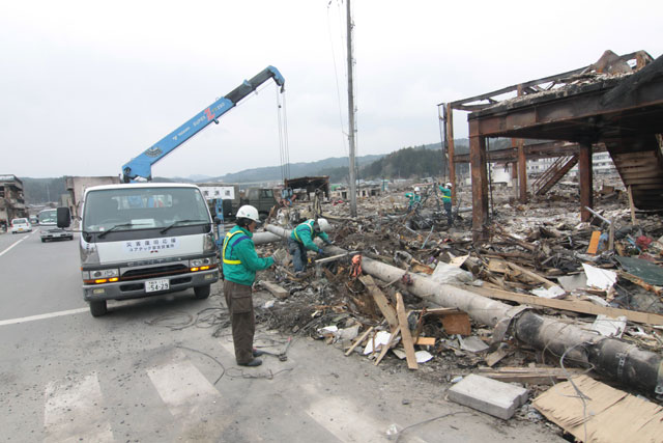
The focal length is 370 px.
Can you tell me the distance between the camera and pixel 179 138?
12.8 meters

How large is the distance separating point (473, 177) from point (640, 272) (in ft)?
16.1

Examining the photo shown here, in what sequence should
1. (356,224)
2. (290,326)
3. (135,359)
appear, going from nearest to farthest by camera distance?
(135,359) → (290,326) → (356,224)

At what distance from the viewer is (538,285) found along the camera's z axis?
6199 mm

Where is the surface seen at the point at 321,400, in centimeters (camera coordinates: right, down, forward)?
(-10, 175, 362)

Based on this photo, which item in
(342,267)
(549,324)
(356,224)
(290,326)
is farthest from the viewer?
(356,224)

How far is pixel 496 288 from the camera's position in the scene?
577 centimetres

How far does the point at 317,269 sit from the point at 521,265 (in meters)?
4.12

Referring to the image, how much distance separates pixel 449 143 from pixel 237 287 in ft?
58.5

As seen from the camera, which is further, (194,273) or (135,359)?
(194,273)

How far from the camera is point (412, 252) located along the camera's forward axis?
28.7ft

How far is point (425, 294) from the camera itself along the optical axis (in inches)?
218

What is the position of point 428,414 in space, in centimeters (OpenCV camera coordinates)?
(87, 173, 333)

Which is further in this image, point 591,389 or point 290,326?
point 290,326

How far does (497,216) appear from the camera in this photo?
16859 millimetres

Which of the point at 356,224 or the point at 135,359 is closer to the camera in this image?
the point at 135,359

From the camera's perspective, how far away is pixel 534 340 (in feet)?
12.9

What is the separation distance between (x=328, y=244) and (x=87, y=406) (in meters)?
5.51

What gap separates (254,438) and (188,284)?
12.4 ft

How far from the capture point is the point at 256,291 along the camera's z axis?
768 centimetres

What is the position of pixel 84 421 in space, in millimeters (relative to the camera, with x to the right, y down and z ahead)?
(-2253, 1823, 3387)

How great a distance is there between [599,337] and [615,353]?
248 mm

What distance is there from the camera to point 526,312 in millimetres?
4180
